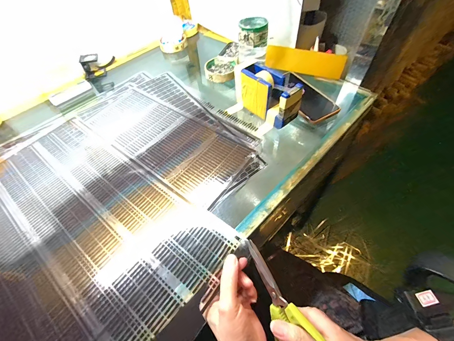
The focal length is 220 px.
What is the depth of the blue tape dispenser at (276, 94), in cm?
42.3
